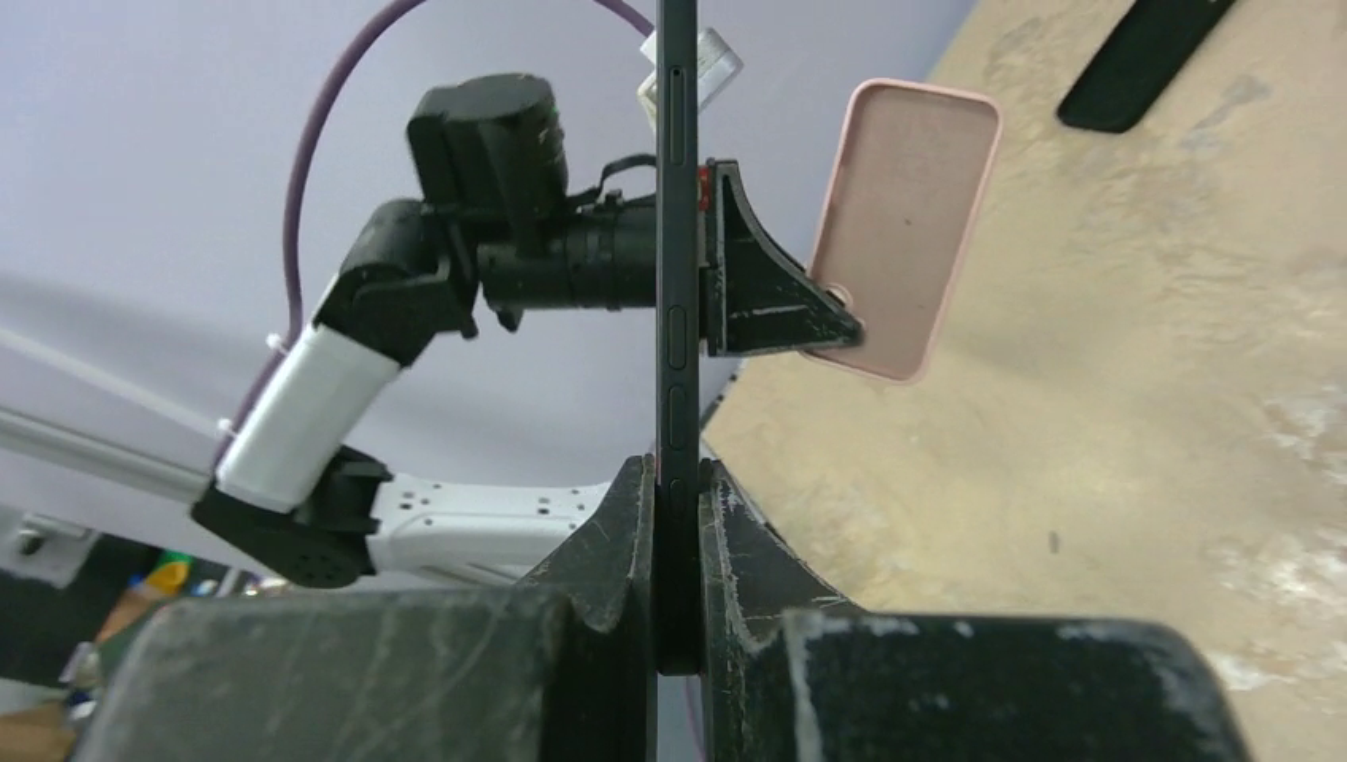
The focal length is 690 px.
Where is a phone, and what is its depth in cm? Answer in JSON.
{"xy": [677, 238], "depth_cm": 12.4}
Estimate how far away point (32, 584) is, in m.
0.91
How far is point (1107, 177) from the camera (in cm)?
50.9
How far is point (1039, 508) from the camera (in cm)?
44.3
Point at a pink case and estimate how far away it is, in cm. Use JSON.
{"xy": [903, 224], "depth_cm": 35.8}
